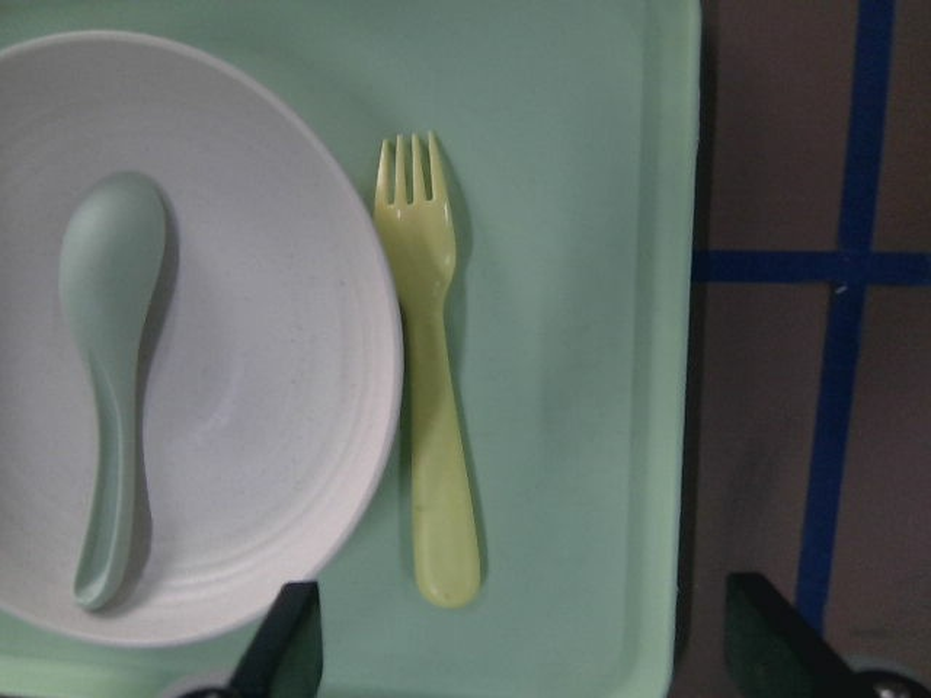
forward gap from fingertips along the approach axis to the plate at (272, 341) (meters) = 0.069
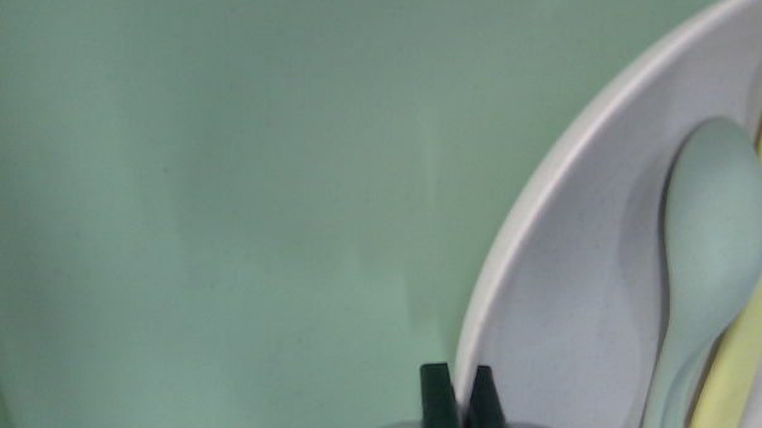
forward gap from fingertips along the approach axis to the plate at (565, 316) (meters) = 0.031
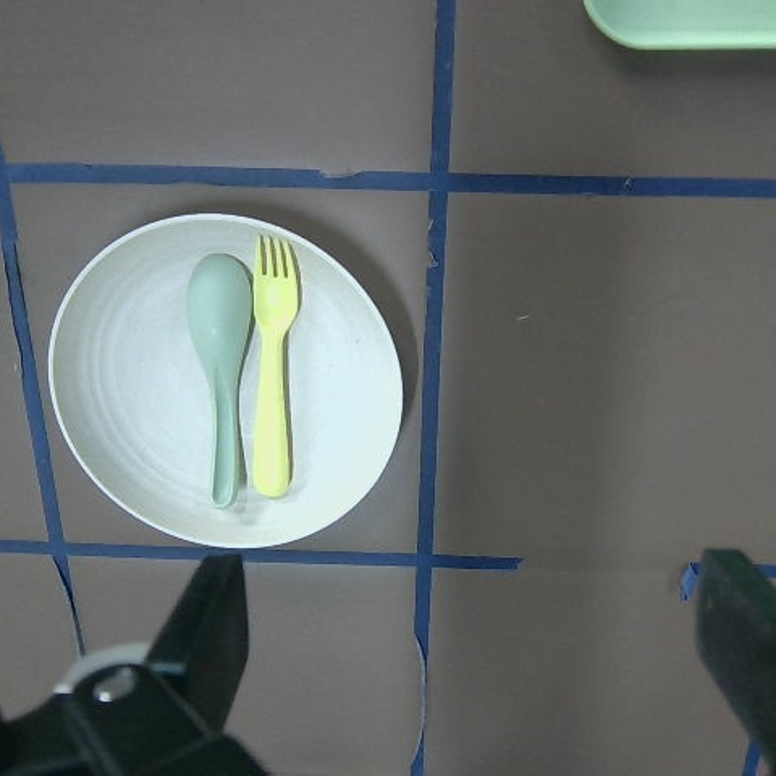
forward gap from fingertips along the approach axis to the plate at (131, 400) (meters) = 0.280
